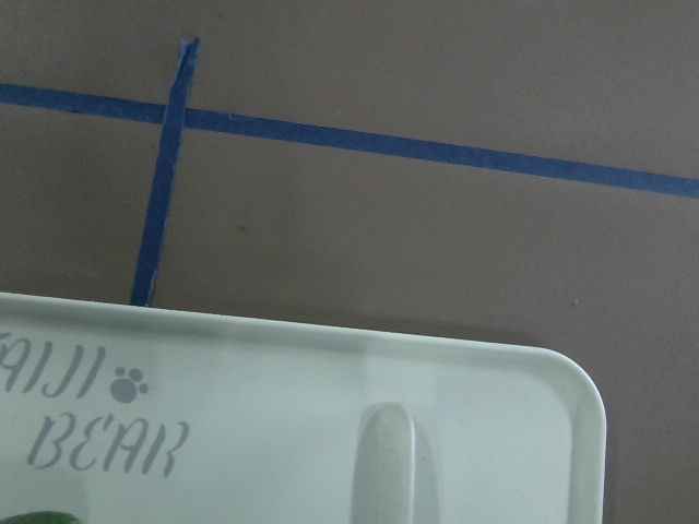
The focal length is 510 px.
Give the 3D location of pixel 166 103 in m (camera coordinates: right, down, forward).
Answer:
(-0.089, -0.078, 0.246)

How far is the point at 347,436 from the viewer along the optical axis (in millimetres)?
230

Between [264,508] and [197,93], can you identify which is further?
[197,93]

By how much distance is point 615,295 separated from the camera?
0.818ft

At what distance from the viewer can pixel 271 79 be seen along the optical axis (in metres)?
0.251

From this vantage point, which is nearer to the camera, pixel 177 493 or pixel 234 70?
pixel 177 493

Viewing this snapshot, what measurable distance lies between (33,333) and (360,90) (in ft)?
0.622

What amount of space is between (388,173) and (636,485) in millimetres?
189

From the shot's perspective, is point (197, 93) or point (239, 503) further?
point (197, 93)

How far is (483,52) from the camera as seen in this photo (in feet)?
0.856

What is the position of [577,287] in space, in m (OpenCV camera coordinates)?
(0.111, 0.011, 0.249)

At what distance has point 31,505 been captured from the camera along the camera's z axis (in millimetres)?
216

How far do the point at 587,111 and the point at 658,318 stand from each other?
110 millimetres

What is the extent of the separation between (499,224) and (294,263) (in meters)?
0.102

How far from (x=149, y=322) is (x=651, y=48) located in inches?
11.36

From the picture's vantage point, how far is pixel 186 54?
0.819 ft

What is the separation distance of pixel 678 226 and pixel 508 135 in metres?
0.098

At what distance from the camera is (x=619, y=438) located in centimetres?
24.1

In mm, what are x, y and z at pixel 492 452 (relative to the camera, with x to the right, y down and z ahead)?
(65, 86, 233)

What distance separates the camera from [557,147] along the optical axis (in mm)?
257

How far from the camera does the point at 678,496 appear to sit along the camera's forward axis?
0.239 metres
